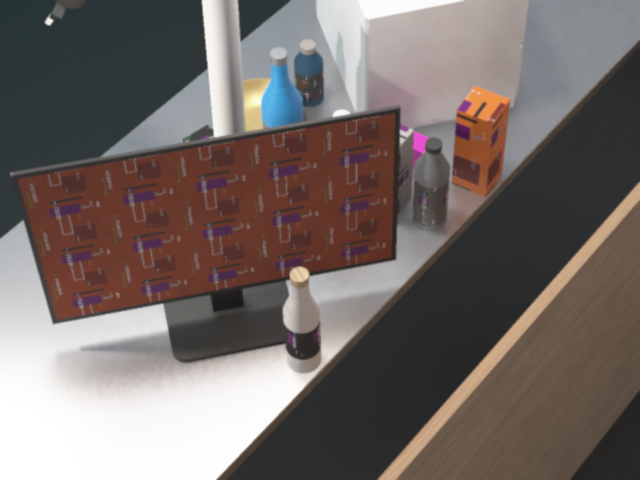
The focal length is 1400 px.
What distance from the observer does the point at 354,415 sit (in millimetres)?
3056

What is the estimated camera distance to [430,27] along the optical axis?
2.550 metres

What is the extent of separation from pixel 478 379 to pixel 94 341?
0.713 meters

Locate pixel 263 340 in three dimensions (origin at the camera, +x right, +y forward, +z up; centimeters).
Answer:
(-9.7, 240.6, -17.2)

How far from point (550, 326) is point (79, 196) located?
770 mm

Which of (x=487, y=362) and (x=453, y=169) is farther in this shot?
(x=453, y=169)

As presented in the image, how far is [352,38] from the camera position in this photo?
8.689 feet

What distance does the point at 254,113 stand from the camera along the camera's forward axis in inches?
109.04

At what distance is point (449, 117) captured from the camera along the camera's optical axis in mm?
2744

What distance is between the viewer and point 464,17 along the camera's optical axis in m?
2.554

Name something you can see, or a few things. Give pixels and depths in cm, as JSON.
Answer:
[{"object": "monitor", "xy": [215, 226], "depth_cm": 226.4}]

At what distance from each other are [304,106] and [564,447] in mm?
845

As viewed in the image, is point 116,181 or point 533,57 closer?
point 116,181

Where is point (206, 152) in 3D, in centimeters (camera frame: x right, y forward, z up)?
(-17.2, 213.2, 13.3)

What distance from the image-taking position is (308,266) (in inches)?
94.25

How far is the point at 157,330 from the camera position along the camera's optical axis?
2.438m

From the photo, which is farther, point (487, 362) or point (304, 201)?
point (304, 201)

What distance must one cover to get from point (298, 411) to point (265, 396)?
0.732 m
